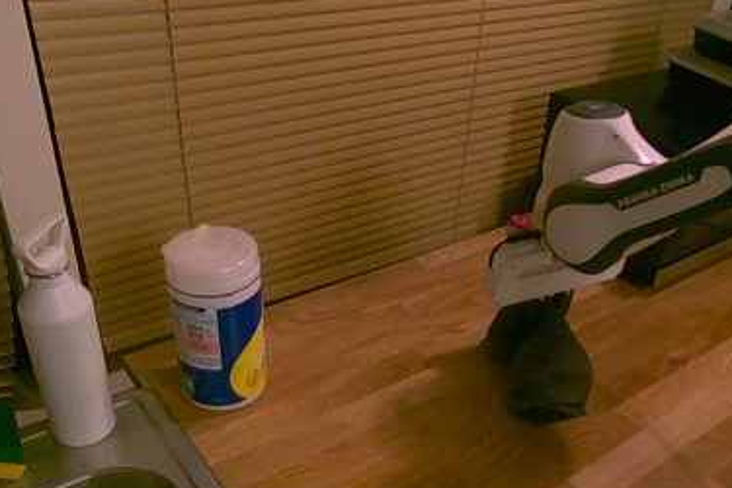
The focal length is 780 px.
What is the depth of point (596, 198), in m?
0.761
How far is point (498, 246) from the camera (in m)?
0.931
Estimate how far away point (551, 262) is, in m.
0.969
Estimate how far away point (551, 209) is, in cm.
79.9
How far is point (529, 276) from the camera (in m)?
0.963
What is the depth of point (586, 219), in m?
0.770
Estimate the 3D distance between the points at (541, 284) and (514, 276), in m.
0.049
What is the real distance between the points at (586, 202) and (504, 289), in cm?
21.8
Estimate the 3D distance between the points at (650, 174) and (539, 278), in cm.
28.1
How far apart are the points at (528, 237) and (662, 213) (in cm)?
24.1
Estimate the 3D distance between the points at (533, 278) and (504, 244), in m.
0.064
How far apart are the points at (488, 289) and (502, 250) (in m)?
0.060
